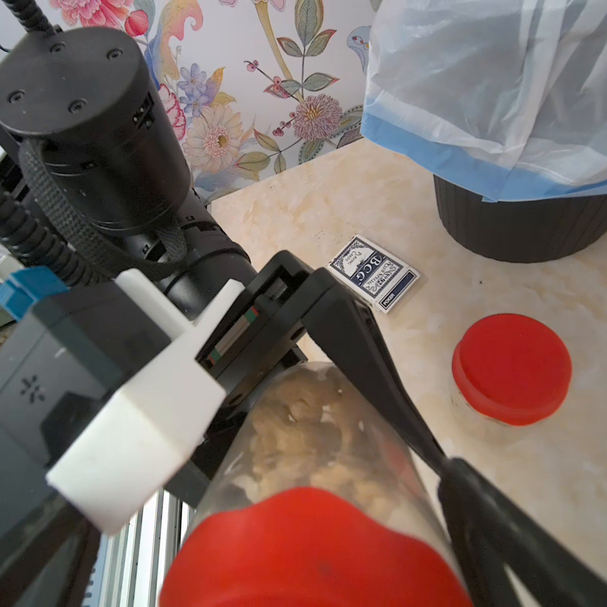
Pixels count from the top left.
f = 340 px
Find the left/right offset of the black bin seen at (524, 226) relative to the tips of the gripper. Answer in mm. Use a full sentence. -> Lining my fingers up with the black bin takes a sideways move of 245 mm right.
State whether the card box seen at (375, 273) appears left or right of the gripper. Use a full sentence. -> To bring the tool in line with the card box, nudge it right.
How far to the side of the end effector does the red lid lie? Answer in mm. Use a full sentence. -> The left-right offset of the red lid with respect to the end effector is 7 mm right.
